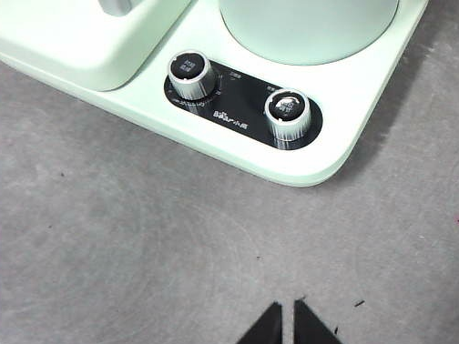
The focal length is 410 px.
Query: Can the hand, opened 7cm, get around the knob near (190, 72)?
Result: Yes
